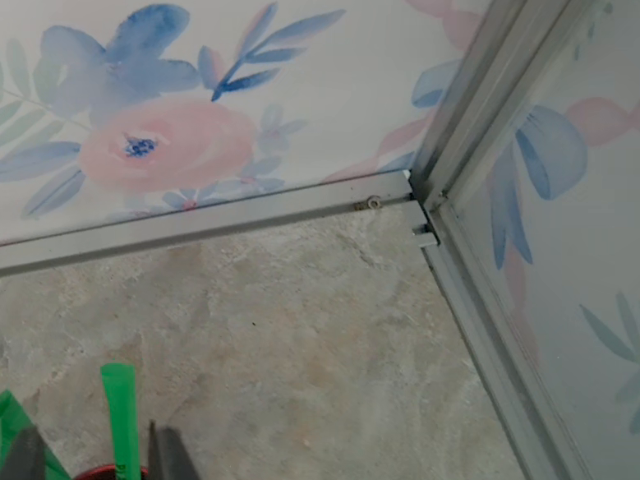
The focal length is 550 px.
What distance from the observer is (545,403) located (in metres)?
0.531

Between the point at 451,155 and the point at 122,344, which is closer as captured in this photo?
the point at 122,344

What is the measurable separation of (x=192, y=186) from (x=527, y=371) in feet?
0.958

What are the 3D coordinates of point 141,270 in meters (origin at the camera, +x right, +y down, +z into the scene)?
(-0.155, 0.028, 0.482)

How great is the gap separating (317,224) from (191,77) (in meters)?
0.189

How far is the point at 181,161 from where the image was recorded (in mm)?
453

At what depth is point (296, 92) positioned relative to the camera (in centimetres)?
42.7

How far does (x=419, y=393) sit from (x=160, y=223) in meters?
0.235

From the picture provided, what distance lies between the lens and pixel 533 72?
16.81 inches

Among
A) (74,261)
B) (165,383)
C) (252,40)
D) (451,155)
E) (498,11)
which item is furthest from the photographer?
(451,155)

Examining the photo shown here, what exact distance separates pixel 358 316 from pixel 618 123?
20.7 centimetres

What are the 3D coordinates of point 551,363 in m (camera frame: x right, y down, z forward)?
(0.152, 0.077, 0.511)

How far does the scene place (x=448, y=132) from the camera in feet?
1.658

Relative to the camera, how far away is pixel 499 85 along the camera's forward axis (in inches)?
17.65

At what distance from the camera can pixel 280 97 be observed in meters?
0.426

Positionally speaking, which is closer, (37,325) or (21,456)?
(21,456)

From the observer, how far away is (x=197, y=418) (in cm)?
43.6

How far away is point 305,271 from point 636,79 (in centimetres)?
24.3

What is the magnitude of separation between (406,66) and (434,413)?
232mm

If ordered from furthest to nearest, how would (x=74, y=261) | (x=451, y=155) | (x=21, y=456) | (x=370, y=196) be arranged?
1. (x=370, y=196)
2. (x=451, y=155)
3. (x=74, y=261)
4. (x=21, y=456)

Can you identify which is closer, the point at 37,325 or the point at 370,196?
the point at 37,325

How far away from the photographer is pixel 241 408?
0.445m

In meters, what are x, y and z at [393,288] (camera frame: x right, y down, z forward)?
(0.050, 0.033, 0.506)
